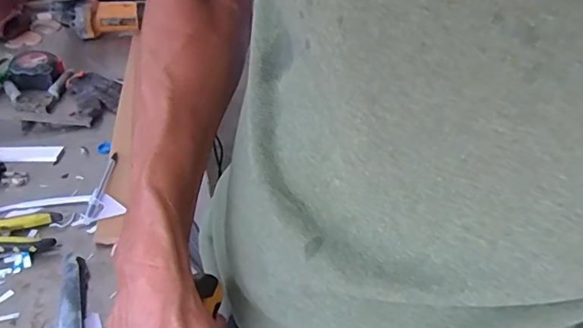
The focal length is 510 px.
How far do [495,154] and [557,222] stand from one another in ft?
0.107

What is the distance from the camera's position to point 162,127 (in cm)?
32.1

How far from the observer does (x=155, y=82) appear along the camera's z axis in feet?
1.107

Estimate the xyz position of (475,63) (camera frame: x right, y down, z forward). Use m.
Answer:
(0.056, -0.031, 0.169)

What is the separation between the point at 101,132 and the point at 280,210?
561mm

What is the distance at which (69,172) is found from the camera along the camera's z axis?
651mm

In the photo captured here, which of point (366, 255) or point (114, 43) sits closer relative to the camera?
point (366, 255)

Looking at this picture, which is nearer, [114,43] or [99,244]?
[99,244]

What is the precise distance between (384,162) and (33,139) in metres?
0.657

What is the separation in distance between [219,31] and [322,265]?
20.5cm

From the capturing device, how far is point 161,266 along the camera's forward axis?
28.0 cm

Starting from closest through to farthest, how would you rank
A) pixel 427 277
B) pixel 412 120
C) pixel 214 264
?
1. pixel 412 120
2. pixel 427 277
3. pixel 214 264

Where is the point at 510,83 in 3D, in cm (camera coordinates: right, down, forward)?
(6.6, -2.4, 16.6)

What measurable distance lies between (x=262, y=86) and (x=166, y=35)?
3.91 inches

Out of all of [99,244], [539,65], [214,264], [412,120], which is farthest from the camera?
[99,244]

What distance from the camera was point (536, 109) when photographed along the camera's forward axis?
16.6 centimetres

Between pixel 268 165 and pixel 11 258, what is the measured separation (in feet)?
1.267

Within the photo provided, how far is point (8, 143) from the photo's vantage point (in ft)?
2.308

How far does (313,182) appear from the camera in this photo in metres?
0.258

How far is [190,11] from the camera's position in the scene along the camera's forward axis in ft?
1.164

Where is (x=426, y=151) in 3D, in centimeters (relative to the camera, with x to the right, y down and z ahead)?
(4.9, -0.4, 19.6)

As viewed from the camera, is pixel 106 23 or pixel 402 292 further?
pixel 106 23

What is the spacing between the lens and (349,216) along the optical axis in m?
0.244
